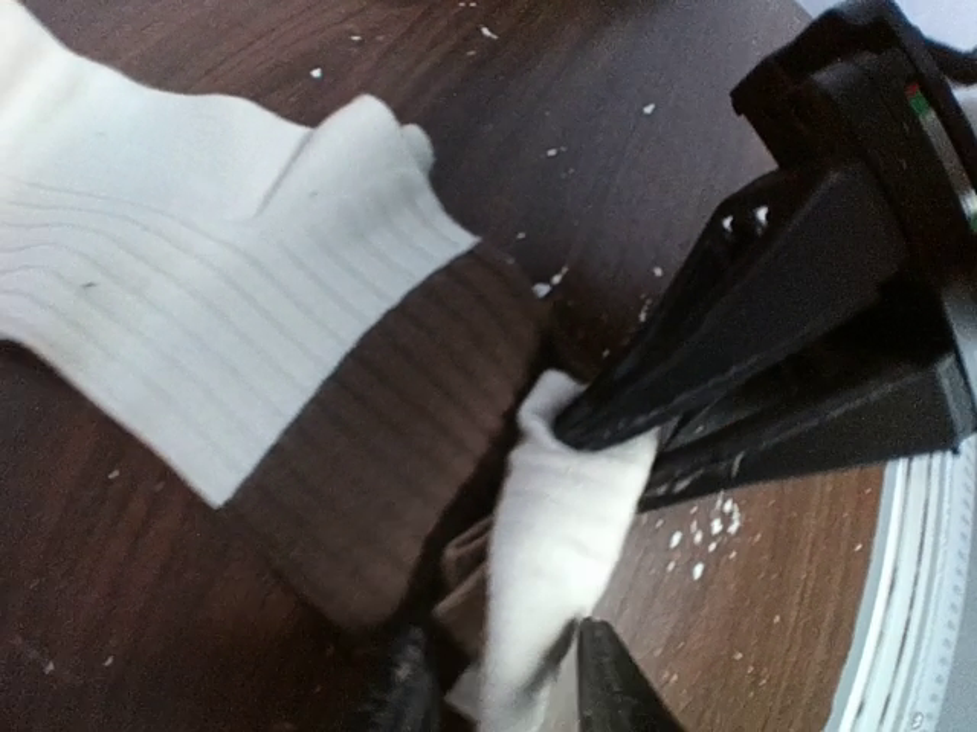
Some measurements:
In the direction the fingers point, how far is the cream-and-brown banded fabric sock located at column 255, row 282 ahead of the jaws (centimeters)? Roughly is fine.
About 3 cm.
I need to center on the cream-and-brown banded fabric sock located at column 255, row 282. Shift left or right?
Left!
